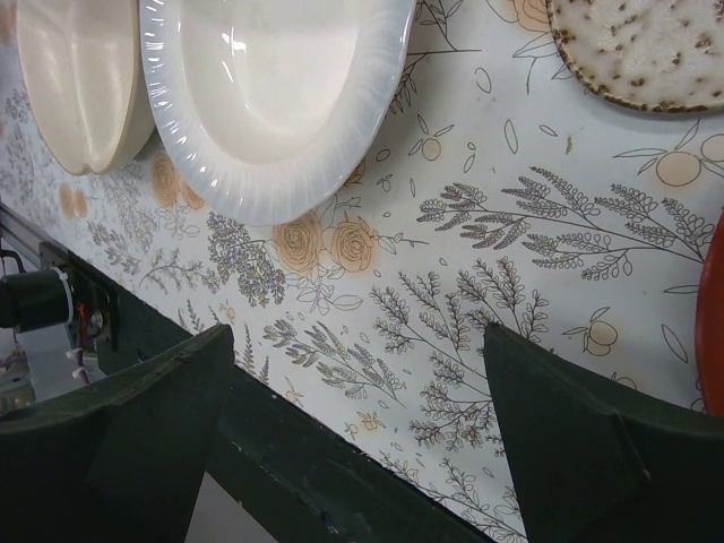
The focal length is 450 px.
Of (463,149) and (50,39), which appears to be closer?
(463,149)

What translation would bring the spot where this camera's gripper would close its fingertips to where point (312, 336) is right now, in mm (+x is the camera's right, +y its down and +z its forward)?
(-28, 16, 111)

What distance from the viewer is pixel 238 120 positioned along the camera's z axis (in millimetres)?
238

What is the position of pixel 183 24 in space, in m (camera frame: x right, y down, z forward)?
(-0.096, -0.136, 0.236)

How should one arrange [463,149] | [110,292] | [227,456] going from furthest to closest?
[110,292] → [227,456] → [463,149]

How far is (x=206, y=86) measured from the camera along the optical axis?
24.1 centimetres

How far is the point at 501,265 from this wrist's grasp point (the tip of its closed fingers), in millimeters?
69

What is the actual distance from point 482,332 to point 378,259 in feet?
0.200

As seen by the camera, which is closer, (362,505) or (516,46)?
(516,46)

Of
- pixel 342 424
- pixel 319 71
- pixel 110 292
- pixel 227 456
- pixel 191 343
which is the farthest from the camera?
pixel 110 292

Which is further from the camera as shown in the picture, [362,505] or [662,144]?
[362,505]

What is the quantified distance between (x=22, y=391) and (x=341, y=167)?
2.817 ft

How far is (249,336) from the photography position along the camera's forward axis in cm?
30.1

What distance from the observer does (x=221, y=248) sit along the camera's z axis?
0.303m

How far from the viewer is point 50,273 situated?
471mm

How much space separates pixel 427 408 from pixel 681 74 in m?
0.164

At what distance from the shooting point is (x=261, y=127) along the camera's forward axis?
235 mm

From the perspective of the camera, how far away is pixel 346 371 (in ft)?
0.814

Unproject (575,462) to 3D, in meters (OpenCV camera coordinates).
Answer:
(0.041, 0.036, 0.084)

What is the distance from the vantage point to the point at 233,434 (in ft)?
1.112

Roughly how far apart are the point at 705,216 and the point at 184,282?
12.61 inches

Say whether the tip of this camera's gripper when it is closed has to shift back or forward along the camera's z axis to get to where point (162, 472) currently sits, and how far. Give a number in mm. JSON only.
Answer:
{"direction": "back", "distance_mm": 54}

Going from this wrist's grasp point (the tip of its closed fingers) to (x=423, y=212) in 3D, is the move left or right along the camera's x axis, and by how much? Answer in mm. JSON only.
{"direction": "right", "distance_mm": 29}

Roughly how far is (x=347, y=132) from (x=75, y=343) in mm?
517

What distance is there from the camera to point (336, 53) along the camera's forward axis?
0.208 meters

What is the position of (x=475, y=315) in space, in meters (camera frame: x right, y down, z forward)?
(0.049, 0.017, 0.191)

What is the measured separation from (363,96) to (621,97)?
0.280 feet
